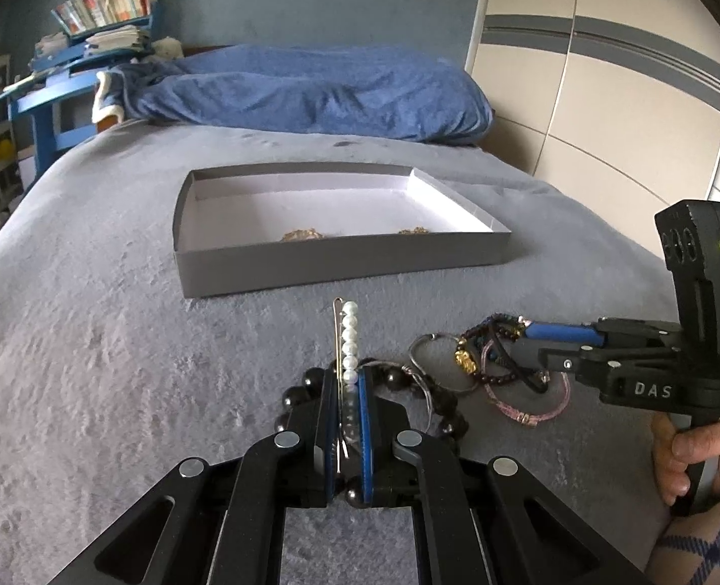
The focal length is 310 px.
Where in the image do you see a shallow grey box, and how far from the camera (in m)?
[345,265], 0.216 m

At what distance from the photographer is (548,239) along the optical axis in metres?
0.404

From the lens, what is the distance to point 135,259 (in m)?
0.206

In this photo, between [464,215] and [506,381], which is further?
[464,215]

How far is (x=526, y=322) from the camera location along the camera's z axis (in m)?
0.210

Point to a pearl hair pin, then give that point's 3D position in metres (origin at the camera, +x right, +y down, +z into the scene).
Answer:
(350, 338), at (-0.004, 0.018, 0.121)

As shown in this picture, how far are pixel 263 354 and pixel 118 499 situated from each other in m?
0.109

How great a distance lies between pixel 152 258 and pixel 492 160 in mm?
1013

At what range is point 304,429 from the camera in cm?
8.6

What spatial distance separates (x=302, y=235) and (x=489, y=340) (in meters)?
0.172

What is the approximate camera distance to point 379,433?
0.079m

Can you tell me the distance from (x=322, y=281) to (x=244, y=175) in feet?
0.625

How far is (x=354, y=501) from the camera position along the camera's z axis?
99mm

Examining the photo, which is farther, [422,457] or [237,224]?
[237,224]

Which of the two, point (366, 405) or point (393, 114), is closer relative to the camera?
point (366, 405)

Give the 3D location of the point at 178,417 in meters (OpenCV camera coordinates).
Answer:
(-0.084, 0.058, 0.119)

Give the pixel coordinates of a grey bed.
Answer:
(72, 353)

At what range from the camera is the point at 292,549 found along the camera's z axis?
3.31 inches

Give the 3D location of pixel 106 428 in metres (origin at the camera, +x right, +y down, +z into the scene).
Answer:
(-0.121, 0.064, 0.100)

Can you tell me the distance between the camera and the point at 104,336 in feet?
0.467
